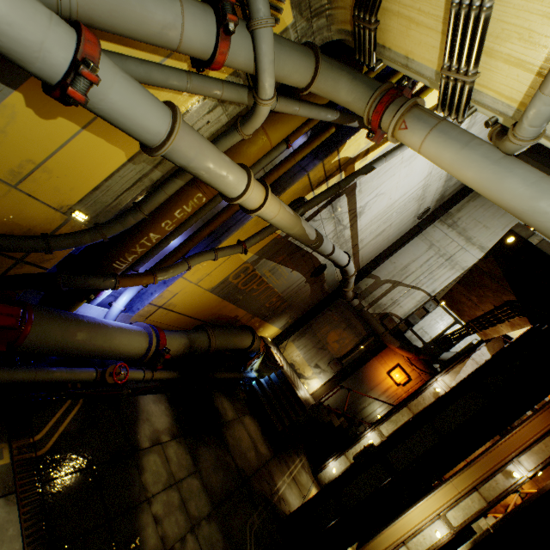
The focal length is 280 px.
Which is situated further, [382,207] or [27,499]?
[382,207]

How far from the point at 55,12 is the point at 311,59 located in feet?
9.77

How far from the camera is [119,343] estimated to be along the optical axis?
5.34 meters

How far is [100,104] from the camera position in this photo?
249cm

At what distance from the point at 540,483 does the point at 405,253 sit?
34.9 ft

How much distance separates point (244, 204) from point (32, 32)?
2.91 meters

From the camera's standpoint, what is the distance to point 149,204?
15.1ft

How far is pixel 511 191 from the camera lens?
125 inches

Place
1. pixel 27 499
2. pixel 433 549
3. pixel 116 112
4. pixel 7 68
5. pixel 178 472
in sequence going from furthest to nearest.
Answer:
pixel 433 549
pixel 178 472
pixel 27 499
pixel 7 68
pixel 116 112

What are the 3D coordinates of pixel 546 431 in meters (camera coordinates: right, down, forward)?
(8.95, 5.16, 9.05)

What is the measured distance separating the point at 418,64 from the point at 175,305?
23.4ft

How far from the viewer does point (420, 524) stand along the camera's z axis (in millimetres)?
9070

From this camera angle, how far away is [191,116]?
421cm

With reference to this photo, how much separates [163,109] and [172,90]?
4.05 feet

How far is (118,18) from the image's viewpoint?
2.51 metres

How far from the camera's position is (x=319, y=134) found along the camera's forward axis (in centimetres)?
617

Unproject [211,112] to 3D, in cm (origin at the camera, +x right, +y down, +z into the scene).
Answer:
(-100, -257, 434)

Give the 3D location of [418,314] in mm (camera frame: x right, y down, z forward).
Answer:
(7118, 1945, 13680)

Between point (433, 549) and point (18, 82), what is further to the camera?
point (433, 549)

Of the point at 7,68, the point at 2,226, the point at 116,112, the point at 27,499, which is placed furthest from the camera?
the point at 2,226

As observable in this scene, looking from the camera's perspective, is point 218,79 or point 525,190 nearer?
point 525,190

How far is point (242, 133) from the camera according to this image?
434 centimetres

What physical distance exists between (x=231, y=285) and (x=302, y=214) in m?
3.16
